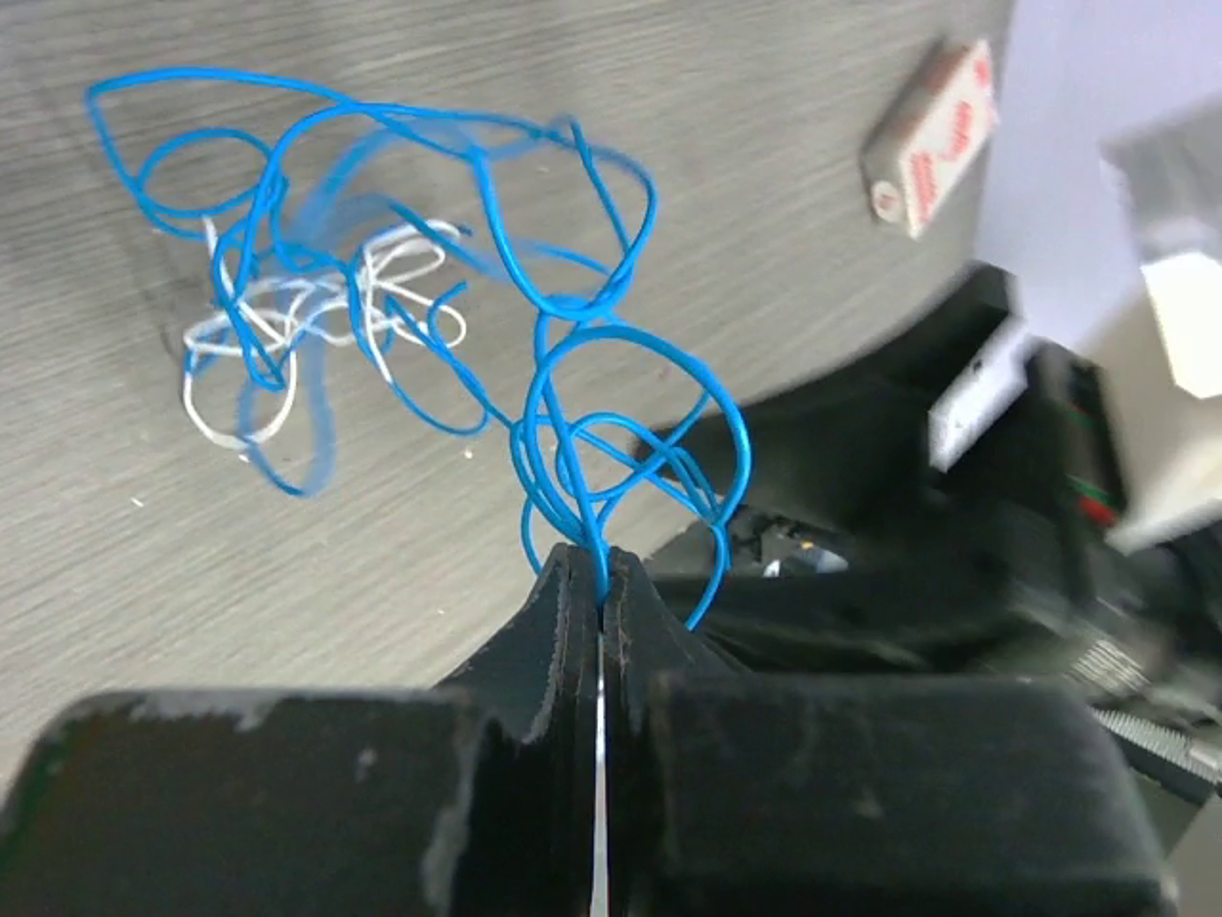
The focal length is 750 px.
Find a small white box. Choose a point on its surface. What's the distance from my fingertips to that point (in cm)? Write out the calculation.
Where the fingertips would meet: at (595, 554), depth: about 14.9 cm
Small white box: at (936, 132), depth: about 46.2 cm
Ahead = object depth - fingertip depth = 46.2 - 14.9 = 31.3 cm
Right of the fingertips: about 20.5 cm
Down from the fingertips: about -22.3 cm
Distance = sqrt(ahead^2 + right^2 + down^2) = sqrt(31.3^2 + 20.5^2 + (-22.3)^2) = 43.6 cm
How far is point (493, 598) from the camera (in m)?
0.37
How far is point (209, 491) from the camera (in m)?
0.25
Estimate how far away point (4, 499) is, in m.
0.21
